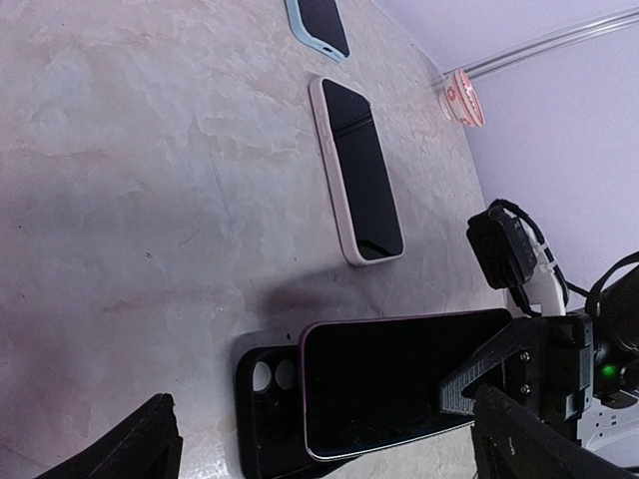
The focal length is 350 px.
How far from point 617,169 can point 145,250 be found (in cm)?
81.8

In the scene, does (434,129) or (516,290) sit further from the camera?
(434,129)

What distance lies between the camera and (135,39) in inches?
5.74

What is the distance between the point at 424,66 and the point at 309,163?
1.575ft

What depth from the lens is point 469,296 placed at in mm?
452

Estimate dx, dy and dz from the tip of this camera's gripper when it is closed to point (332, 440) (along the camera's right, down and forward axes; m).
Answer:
(0.005, 0.046, 0.057)

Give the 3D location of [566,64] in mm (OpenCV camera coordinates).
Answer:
(561, -402, 597)

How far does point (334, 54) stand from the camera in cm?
29.4

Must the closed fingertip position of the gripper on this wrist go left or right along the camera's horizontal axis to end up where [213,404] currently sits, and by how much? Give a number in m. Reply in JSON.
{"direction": "left", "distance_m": 0.049}

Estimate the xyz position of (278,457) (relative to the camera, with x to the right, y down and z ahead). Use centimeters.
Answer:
(-2.2, 11.0, 15.5)

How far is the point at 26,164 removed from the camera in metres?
0.099

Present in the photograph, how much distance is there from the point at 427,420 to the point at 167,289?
15.1cm

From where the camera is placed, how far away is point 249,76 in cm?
20.8

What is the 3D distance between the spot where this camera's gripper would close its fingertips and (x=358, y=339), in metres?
0.072

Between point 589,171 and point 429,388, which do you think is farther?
point 589,171

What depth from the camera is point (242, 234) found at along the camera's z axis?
179mm

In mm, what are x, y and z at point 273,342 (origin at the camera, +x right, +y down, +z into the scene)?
(-25, 53, 178)

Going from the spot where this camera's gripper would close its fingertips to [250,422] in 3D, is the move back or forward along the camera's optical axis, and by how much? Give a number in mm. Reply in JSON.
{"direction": "forward", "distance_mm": 54}

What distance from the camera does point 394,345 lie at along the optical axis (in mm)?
170

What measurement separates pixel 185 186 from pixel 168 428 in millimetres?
109

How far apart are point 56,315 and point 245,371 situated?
0.089 meters

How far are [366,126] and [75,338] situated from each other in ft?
0.861

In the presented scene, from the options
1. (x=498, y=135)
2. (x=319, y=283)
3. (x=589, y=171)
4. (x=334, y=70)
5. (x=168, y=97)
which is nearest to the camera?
(x=168, y=97)

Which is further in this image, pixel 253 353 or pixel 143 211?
pixel 253 353

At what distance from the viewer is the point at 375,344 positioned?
0.167 meters

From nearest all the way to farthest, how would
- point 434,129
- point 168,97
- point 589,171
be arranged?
1. point 168,97
2. point 434,129
3. point 589,171

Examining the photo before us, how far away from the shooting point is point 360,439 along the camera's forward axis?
15.7 centimetres
